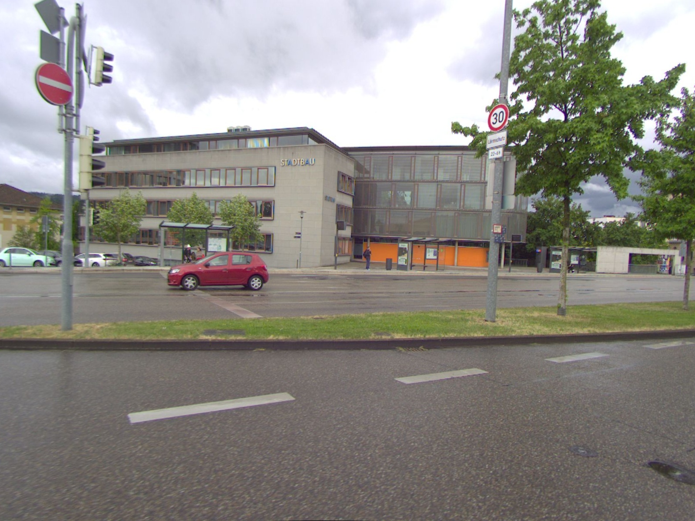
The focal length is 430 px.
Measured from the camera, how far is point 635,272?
158 feet

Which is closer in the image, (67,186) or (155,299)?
(67,186)

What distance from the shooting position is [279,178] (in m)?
42.2

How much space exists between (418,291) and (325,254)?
81.1 feet

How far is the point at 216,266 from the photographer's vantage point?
16649mm

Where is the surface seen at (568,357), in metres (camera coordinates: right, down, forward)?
(3.47, 1.47, 6.89)

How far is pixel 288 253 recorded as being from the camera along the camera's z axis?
42.0 m

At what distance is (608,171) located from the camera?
9.92m

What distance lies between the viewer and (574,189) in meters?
11.4

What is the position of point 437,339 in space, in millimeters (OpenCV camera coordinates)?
(1629, 1380, 7871)

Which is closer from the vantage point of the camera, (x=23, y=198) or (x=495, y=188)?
(x=495, y=188)

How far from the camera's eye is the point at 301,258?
41458mm

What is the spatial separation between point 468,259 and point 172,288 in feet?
141

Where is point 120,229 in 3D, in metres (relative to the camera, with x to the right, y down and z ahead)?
(-15.85, -2.11, 29.09)

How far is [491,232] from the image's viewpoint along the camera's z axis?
10.00 meters

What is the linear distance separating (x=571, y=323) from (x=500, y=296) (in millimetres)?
8222

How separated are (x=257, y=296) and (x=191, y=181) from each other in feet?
119

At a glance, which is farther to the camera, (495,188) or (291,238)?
(291,238)

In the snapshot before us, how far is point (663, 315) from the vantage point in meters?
11.7

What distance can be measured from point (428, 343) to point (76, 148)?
669 cm

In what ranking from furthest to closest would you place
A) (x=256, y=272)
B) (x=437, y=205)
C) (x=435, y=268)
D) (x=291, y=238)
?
(x=437, y=205) > (x=291, y=238) > (x=435, y=268) > (x=256, y=272)

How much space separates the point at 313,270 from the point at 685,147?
20.2m

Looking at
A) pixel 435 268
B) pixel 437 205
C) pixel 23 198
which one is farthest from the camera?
pixel 23 198
